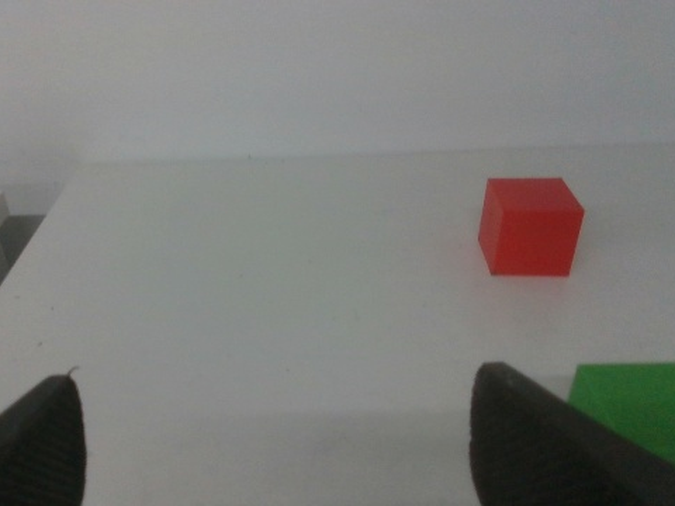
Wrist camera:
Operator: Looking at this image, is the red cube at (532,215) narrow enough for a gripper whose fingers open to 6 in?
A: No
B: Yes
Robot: B
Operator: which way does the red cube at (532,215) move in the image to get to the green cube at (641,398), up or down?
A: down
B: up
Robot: A
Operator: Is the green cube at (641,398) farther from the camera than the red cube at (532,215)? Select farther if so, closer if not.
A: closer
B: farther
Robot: A
